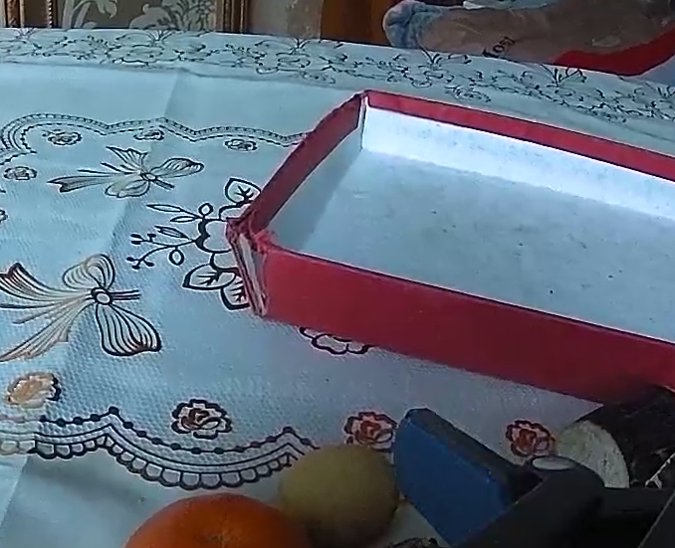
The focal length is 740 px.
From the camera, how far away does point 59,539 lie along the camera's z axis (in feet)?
0.561

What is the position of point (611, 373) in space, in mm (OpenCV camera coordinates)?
(95, 34, 241)

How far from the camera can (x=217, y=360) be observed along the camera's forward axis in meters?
0.247

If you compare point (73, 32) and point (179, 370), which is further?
point (73, 32)

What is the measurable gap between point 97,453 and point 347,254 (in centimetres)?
15.1

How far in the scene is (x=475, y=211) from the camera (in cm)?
37.3

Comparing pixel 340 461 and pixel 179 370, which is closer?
pixel 340 461

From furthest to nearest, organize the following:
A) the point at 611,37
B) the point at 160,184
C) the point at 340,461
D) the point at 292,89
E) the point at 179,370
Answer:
the point at 611,37
the point at 292,89
the point at 160,184
the point at 179,370
the point at 340,461

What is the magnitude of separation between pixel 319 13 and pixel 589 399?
1.184m

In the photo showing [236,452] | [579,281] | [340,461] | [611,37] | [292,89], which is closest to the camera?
[340,461]

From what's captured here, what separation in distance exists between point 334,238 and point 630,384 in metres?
0.146

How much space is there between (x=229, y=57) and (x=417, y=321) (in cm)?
39.9

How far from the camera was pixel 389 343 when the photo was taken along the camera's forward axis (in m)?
0.258

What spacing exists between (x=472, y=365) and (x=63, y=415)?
0.136 m

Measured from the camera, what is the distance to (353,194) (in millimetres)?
370

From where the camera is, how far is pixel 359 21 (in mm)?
1263

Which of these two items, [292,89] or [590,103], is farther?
[590,103]

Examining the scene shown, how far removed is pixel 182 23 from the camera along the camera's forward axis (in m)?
1.034

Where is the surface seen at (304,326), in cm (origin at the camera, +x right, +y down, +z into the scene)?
(-1.2, 1.9, 26.5)

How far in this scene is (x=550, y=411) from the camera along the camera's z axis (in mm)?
247

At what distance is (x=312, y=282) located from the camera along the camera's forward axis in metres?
0.249

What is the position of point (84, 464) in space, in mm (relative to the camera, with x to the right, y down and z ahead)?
(-69, 54, 195)

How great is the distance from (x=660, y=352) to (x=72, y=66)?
448mm
